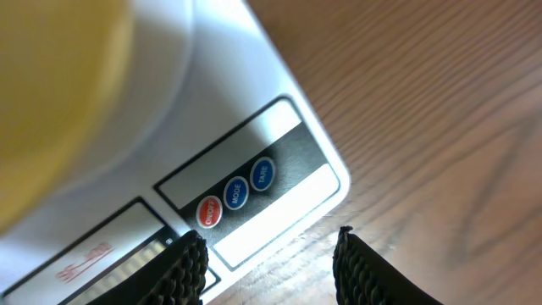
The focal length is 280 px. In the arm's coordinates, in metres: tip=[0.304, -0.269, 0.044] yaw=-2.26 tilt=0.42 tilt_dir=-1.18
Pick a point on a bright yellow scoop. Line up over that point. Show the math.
Bright yellow scoop: at (66, 36)
Where the gripper would land: (256, 220)
Gap right in the image ≈ -0.066 m
Gap up in the image ≈ 0.070 m
Image right, in the arm's axes = (cos(yaw), sin(yaw)) = (cos(-2.26), sin(-2.26)) = (-0.636, -0.772)
Image up, in the arm's axes = (-sin(yaw), cos(yaw)) = (0.772, -0.636)
Move = gap right × image right + gap up × image up = -0.066 × (-0.636, -0.772) + 0.070 × (0.772, -0.636) = (0.096, 0.006) m
Target = tip + move = (0.304, -0.269) + (0.096, 0.006) = (0.400, -0.263) m
Length of the move = √(0.096² + 0.006²) = 0.096 m
Lined up before the move (within 0.02 m)? 0.096 ≥ 0.02, so no
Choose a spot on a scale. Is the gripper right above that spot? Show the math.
Scale: at (234, 174)
Where the gripper would land: (256, 220)
Gap right in the image ≈ -0.011 m
Gap up in the image ≈ 0.022 m
Image right, in the arm's axes = (cos(yaw), sin(yaw)) = (cos(-2.26), sin(-2.26)) = (-0.636, -0.772)
Image up, in the arm's axes = (-sin(yaw), cos(yaw)) = (0.772, -0.636)
Move = gap right × image right + gap up × image up = -0.011 × (-0.636, -0.772) + 0.022 × (0.772, -0.636) = (0.024, -0.005) m
Target = tip + move = (0.304, -0.269) + (0.024, -0.005) = (0.328, -0.274) m
Length of the move = √(0.024² + (-0.005)²) = 0.025 m
Lined up (within 0.02 m)? 0.025 ≥ 0.02, so no
